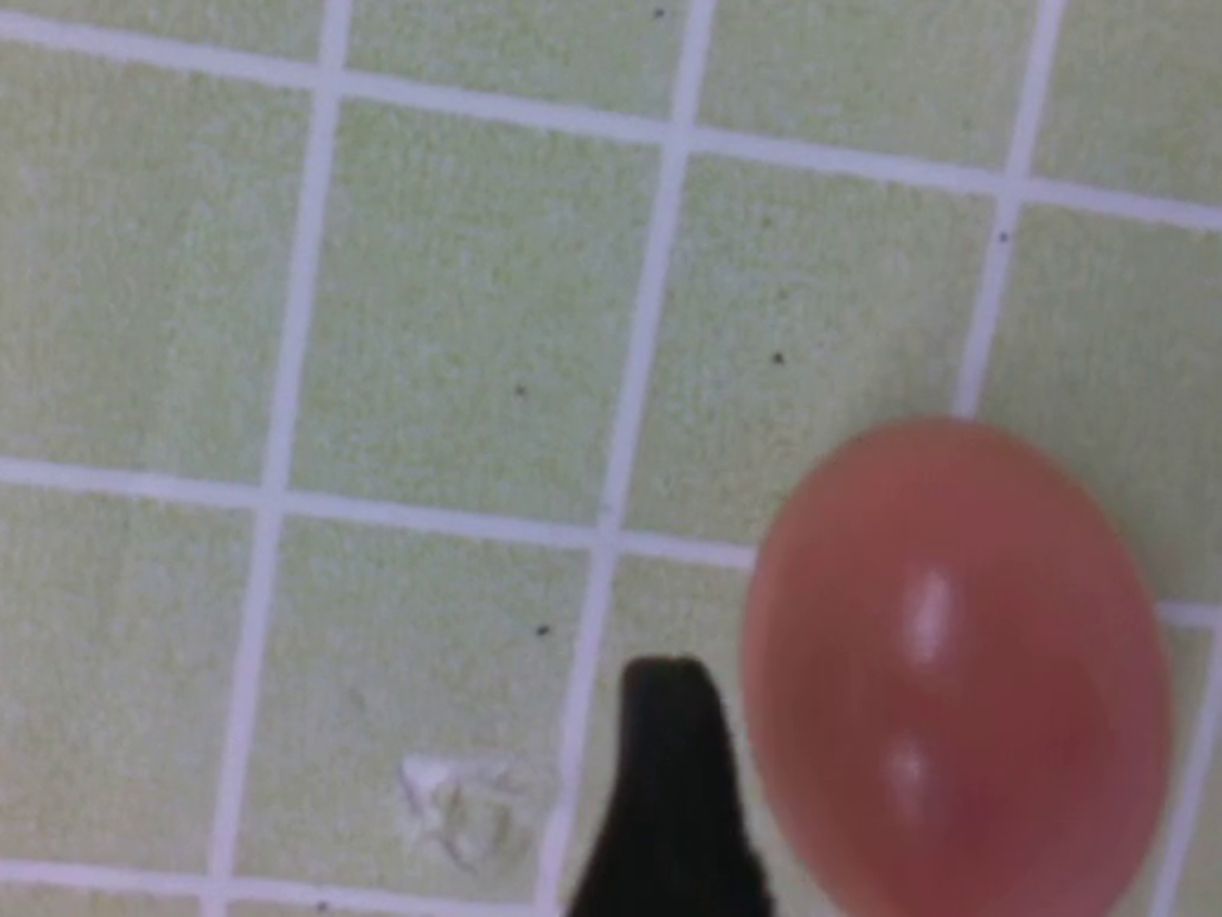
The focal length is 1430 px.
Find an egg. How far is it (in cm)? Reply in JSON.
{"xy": [955, 671], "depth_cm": 14.1}
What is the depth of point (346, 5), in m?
0.159
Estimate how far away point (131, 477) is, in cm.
16.7
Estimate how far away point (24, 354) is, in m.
0.163
